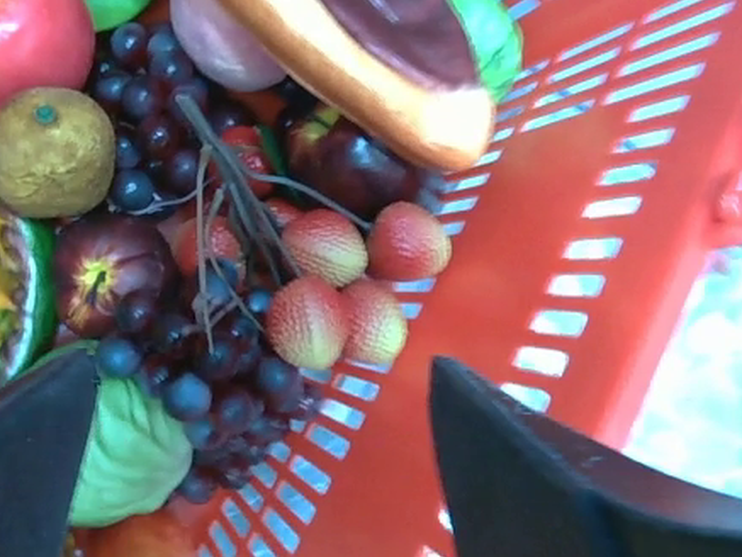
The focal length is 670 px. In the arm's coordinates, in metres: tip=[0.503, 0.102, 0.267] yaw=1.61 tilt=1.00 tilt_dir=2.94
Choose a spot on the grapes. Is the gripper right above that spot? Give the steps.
Grapes: pixel (172, 362)
Spot straight below the gripper: (162, 353)
Offset right in the image ≈ 0.004 m
Offset up in the image ≈ -0.003 m
Image right, in the arm's axes = (cos(yaw), sin(yaw)) = (cos(1.61), sin(1.61)) = (-0.039, 0.999)
Image up, in the arm's axes = (-sin(yaw), cos(yaw)) = (-0.999, -0.039)
Move = offset right × image right + offset up × image up = 0.004 × (-0.039, 0.999) + (-0.003) × (-0.999, -0.039) = (0.003, 0.004) m
New position = tip + move = (0.503, 0.102) + (0.003, 0.004) = (0.506, 0.106) m
Distance to move = √(0.003² + 0.004²) = 0.005 m
Lined up (within 0.02 m)? 0.005 < 0.02, so yes
